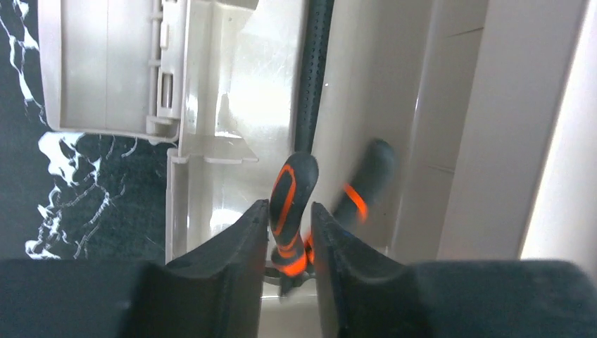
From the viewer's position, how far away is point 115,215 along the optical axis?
23.5cm

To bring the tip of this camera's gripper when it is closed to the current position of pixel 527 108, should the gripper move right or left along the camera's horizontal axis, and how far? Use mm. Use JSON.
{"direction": "right", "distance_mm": 97}

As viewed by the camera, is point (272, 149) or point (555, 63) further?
point (272, 149)

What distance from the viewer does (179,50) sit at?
12.5cm

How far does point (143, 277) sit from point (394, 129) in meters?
0.272

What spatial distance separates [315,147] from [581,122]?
0.577ft

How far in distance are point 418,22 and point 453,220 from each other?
0.187 meters

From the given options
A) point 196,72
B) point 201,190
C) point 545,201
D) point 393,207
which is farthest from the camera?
point 393,207

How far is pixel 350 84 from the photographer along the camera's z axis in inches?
10.12

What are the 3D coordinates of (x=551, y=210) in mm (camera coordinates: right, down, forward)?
(102, 15, 118)

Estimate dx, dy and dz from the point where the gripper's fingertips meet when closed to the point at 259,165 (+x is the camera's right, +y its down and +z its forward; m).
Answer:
(-0.026, -0.023, 0.107)

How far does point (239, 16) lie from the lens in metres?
0.228

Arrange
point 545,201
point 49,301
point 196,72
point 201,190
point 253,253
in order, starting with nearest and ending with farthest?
point 49,301 → point 253,253 → point 545,201 → point 196,72 → point 201,190

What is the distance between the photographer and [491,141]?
0.446 ft

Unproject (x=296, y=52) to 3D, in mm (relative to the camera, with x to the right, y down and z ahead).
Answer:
(2, -94, 239)

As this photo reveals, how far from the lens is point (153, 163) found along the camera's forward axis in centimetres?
23.5

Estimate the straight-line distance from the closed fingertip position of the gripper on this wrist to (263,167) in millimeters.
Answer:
112

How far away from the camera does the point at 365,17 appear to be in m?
0.245

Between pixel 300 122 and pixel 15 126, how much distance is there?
0.201m

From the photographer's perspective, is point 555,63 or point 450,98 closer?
point 555,63

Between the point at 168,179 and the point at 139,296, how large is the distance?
11.2 centimetres

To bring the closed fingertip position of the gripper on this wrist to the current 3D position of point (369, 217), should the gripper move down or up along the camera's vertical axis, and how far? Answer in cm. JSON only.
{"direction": "down", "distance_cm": 2.6}

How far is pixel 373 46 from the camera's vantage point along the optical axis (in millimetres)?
253

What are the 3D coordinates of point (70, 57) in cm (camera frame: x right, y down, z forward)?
(-9.3, -4.8, 12.6)

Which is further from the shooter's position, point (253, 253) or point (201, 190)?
point (201, 190)

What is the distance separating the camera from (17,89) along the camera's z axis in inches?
7.98

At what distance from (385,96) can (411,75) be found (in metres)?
0.030
